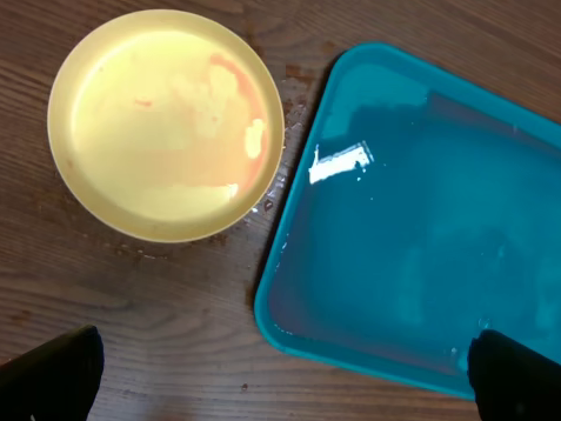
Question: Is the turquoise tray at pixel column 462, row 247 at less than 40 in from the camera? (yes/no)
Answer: yes

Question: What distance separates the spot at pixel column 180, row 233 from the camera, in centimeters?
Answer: 32.1 cm

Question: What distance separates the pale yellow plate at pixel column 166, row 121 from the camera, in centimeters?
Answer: 32.5 cm

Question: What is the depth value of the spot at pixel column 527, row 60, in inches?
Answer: 15.9 in

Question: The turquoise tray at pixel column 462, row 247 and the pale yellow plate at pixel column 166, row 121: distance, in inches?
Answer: 12.5 in

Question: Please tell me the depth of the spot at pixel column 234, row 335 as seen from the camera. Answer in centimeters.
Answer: 35.6 cm

